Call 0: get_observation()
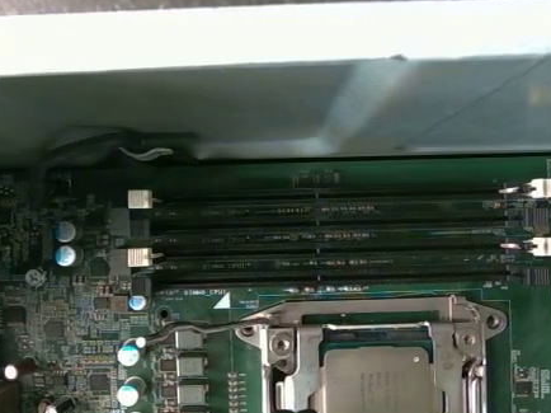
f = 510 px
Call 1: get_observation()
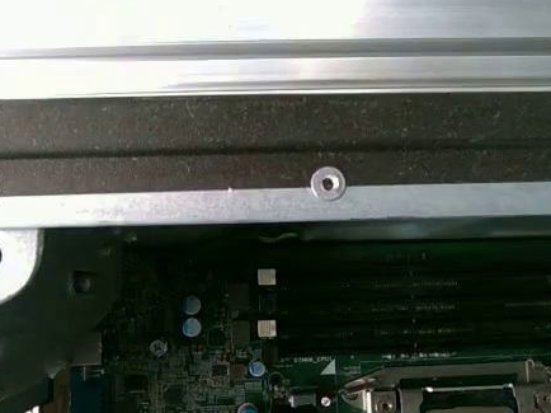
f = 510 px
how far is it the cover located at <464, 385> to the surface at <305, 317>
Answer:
7.4 cm
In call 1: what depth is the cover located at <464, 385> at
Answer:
21.4 cm
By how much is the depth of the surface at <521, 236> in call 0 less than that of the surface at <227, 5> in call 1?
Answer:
7.3 cm
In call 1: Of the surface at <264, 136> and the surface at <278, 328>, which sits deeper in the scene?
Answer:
the surface at <278, 328>
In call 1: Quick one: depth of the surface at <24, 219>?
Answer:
7.0 cm
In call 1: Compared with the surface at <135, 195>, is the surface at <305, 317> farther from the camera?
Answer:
yes
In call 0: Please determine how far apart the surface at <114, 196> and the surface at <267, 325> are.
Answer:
7.6 cm
